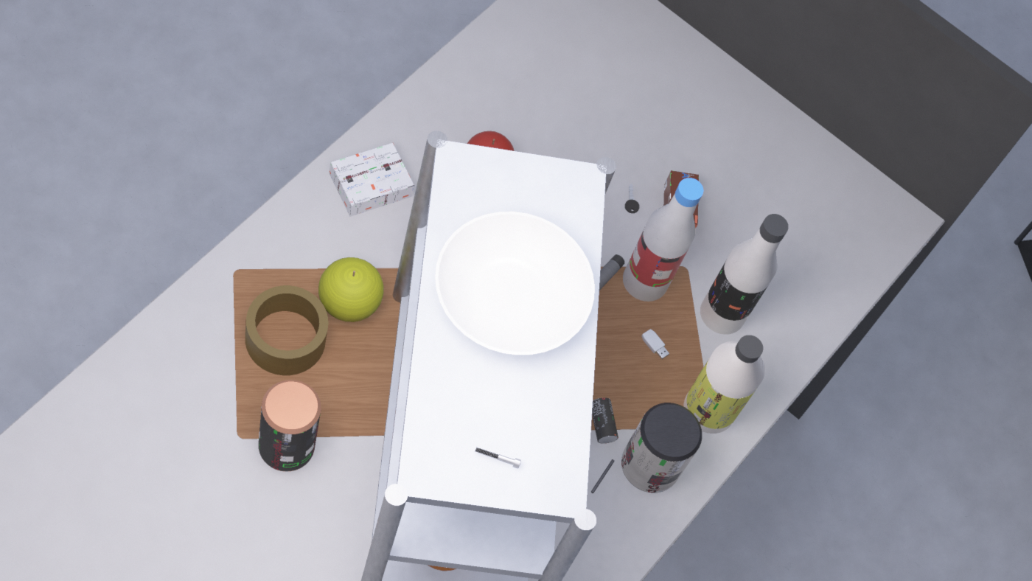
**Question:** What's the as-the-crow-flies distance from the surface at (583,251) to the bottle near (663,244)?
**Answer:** 0.30 m

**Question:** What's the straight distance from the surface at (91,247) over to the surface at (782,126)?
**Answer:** 1.18 m

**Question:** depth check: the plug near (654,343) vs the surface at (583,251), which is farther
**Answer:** The plug near (654,343)

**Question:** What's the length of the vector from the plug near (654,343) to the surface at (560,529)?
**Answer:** 0.28 m

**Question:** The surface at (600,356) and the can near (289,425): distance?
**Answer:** 0.44 m

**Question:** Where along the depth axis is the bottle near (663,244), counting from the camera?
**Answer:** 2.07 m

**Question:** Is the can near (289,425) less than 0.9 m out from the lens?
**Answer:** No

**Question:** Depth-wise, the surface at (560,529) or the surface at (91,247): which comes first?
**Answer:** The surface at (560,529)

